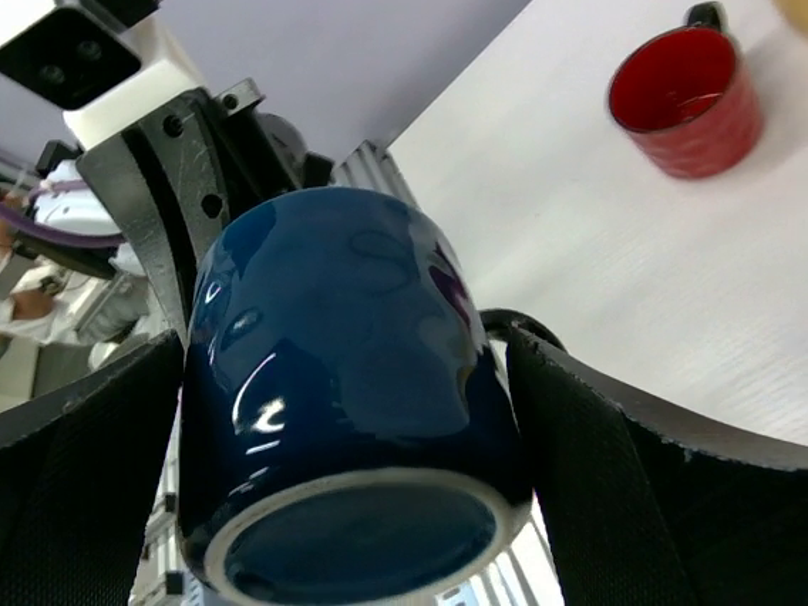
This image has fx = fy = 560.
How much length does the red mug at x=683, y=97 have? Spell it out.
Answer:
one hundred thirteen millimetres
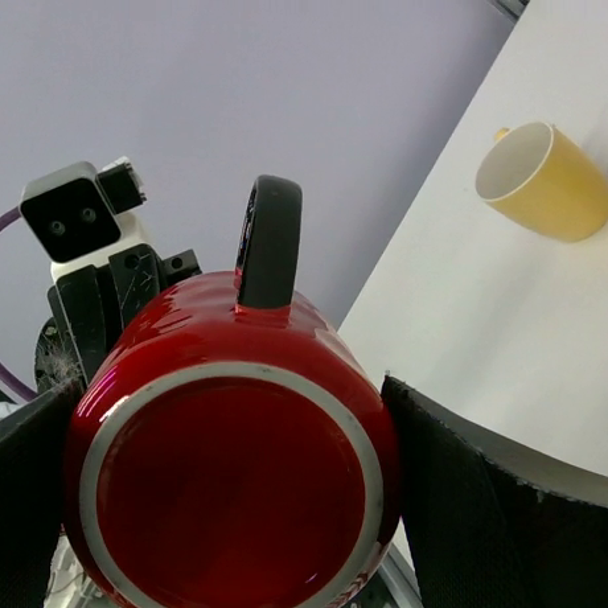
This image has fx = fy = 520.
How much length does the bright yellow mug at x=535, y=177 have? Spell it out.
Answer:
one hundred nineteen millimetres
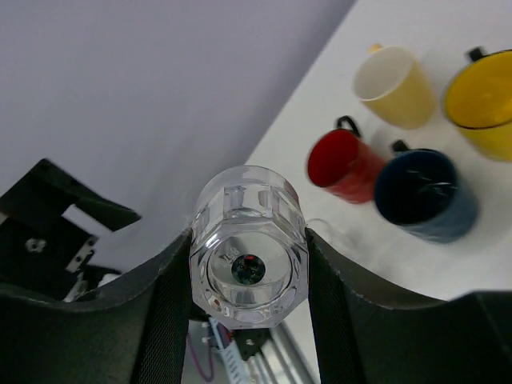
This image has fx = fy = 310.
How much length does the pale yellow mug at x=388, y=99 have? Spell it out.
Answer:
one hundred fourteen millimetres
